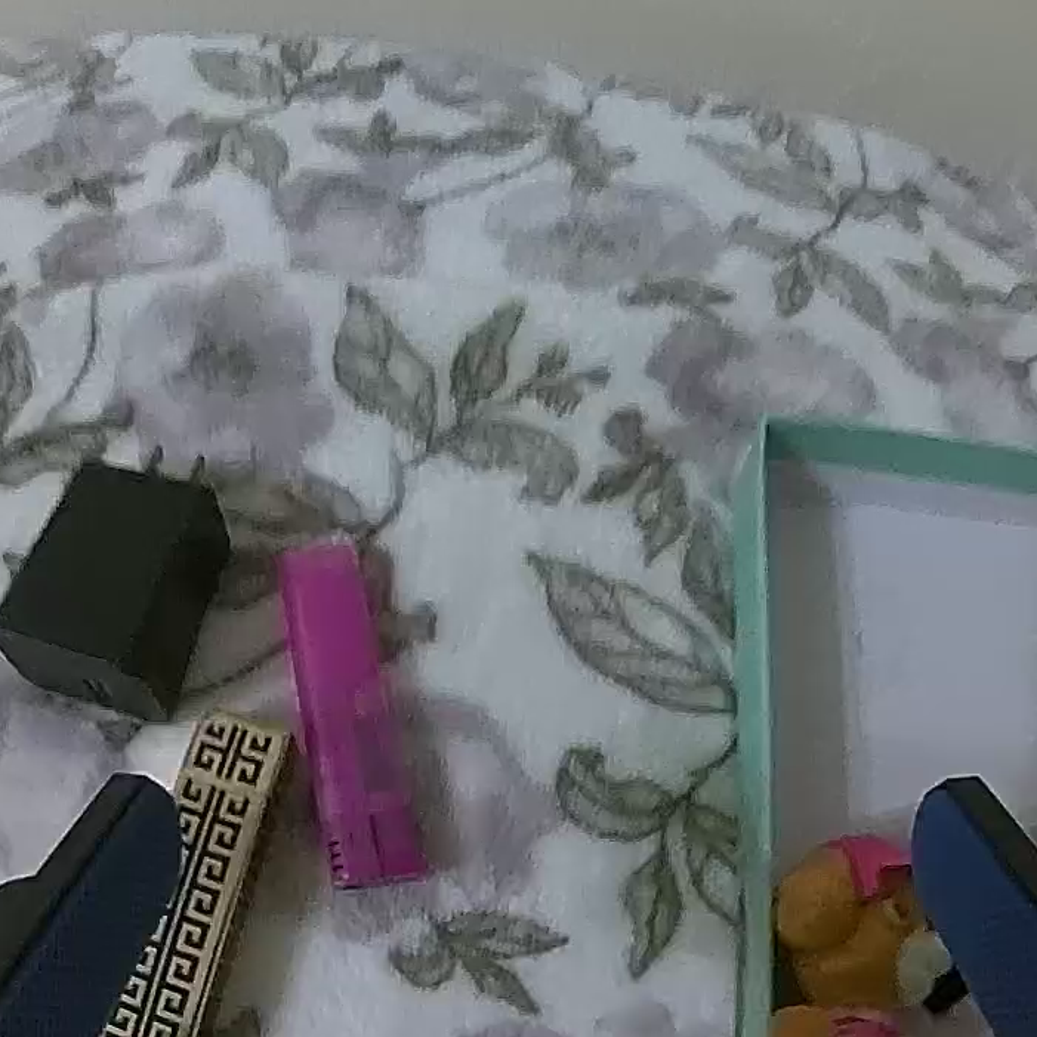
If this image were displayed mirrored, would the glossy magenta bar show up on the left or right half? Answer: Right
Which side of the image, right or left, is nearer to the brown-and-pink toy pup? Answer: Right
If this photo were flipped left-to-right, would the glossy magenta bar be to the left or right of the matte black cube charger? Answer: Left
To have a horizontal scan of the image reach the matte black cube charger only after the brown-and-pink toy pup, should it begin at the right or left edge? Answer: Right
If you scatter-plot the objects' pixel coordinates on matplotlib's default y-up axes without inverting them, which of the brown-and-pink toy pup or the matte black cube charger is plotted higher? Answer: The brown-and-pink toy pup
